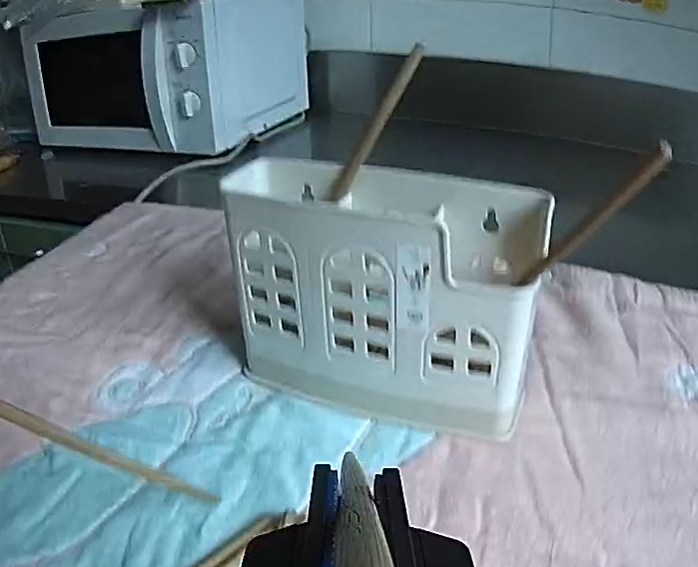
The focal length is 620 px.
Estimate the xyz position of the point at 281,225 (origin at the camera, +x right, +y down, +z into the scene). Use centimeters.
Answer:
(-4.0, -3.4, 35.9)

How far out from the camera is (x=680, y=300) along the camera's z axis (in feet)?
1.690

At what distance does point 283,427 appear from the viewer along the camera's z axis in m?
0.392

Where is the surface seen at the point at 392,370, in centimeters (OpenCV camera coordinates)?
(2.7, 5.4, 37.6)

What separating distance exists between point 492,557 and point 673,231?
1.833ft

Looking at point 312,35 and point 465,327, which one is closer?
point 465,327

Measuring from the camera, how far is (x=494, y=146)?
0.976 m

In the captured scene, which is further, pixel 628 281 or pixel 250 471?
pixel 628 281

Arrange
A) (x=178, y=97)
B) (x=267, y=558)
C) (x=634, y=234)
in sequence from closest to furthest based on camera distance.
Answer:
(x=267, y=558) < (x=634, y=234) < (x=178, y=97)

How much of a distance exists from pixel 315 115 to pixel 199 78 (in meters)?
0.343

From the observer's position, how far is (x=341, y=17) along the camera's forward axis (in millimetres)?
1105

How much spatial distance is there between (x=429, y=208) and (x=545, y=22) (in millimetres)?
774

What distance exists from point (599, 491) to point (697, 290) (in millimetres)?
332

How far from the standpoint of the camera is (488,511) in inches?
12.80

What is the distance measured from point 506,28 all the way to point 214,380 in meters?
0.858

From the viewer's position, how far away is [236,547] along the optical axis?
0.305m

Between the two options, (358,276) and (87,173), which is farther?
(87,173)

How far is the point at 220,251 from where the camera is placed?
620mm

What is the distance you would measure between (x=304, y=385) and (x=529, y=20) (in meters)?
0.851

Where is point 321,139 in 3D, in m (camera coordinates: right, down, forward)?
(-0.047, -0.245, 1.025)

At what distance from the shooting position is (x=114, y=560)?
0.982ft

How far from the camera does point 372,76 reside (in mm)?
1127

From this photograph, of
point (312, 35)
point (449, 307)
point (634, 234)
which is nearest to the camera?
point (449, 307)
